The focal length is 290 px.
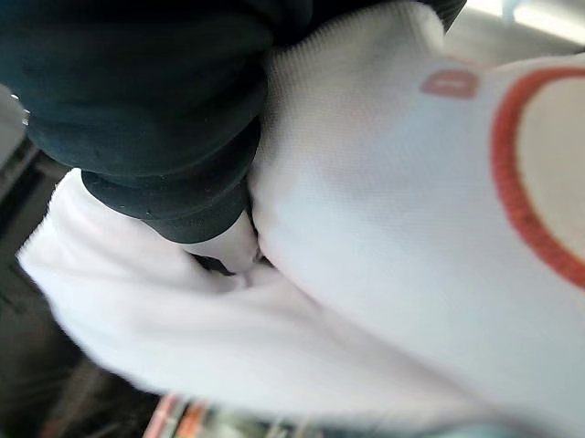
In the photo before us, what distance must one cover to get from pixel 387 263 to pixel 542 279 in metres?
0.04

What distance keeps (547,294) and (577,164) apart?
37 mm

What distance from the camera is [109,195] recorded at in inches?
2.67

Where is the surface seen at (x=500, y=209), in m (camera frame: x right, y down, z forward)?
(0.063, -0.007, 0.083)

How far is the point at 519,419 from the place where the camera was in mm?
85

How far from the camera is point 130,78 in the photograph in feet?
0.16

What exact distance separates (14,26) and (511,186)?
115mm

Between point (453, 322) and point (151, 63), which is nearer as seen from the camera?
point (151, 63)

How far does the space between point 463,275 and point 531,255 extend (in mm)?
18

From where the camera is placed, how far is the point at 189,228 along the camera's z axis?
0.245 ft

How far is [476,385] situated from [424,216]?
5.4cm

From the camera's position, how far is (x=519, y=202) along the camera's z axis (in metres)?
0.08

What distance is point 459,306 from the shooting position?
0.08 meters

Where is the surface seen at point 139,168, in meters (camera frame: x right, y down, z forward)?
(-0.030, -0.014, 0.062)

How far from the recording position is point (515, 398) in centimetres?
8.1

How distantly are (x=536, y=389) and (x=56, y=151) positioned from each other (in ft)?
0.43

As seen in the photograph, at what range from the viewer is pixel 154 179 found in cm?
6.5

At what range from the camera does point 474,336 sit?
79 millimetres

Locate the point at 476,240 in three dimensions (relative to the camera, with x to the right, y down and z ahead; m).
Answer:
(0.051, 0.002, 0.075)

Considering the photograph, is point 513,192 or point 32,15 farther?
point 513,192
